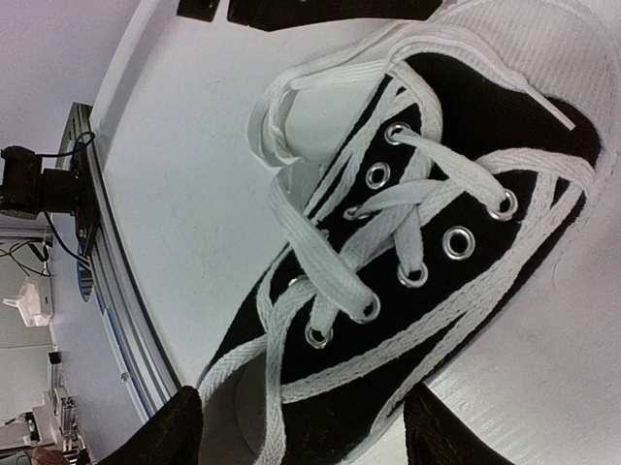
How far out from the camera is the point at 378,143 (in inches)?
3.99

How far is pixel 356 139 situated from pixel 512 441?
14.0cm

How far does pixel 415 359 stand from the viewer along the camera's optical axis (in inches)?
3.24

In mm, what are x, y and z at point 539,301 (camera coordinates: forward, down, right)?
(105, 26, 91)

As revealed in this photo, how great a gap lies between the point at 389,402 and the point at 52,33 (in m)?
0.616

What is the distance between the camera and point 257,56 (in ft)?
0.683

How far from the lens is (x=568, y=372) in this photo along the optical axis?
9.4 cm

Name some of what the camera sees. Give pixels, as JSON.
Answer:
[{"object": "crossed laces", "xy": [340, 281]}]

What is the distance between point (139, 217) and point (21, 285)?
22.31 inches

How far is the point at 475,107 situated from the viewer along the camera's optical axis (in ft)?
0.279

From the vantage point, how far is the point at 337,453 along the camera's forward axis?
0.089 meters

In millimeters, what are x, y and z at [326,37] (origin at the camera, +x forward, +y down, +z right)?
(172, -114, 13)

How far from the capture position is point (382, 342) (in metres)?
0.084

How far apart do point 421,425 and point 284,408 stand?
0.131 feet

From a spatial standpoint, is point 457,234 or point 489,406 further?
point 489,406

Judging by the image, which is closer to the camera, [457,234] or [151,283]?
[457,234]

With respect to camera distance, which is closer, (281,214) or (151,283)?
(281,214)

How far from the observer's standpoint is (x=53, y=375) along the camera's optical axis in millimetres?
603
